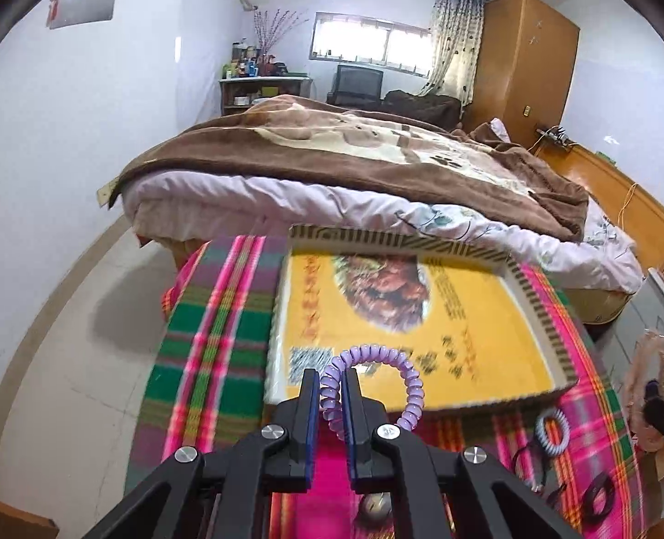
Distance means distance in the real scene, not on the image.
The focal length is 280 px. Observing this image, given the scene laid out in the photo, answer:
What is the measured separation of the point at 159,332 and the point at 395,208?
811 mm

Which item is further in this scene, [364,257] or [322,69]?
[322,69]

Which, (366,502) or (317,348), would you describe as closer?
(366,502)

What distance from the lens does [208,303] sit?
27.8cm

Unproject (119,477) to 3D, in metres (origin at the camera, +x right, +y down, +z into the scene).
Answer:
(-0.564, 0.515, 0.418)

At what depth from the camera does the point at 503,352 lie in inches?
10.51

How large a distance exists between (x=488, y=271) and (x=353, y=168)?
0.49m

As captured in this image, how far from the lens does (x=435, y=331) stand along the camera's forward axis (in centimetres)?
27.8

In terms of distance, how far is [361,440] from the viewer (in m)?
0.07

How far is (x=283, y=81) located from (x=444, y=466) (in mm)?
2707

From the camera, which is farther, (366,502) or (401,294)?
(401,294)

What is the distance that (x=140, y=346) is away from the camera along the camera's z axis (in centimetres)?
74.4

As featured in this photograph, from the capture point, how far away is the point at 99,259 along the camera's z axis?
1032 mm

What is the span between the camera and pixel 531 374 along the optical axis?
0.25 metres

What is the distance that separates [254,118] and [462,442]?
1.08 m

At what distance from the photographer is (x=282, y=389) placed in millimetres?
214

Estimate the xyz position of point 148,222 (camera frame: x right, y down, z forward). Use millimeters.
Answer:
(-463, -134, 601)

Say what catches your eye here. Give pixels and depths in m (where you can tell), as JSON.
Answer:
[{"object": "yellow tray", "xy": [486, 349], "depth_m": 0.267}, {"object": "cloth", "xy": [206, 349], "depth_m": 0.235}, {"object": "bear charm", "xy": [374, 509], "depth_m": 0.132}, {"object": "purple coil tie", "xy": [381, 376]}]
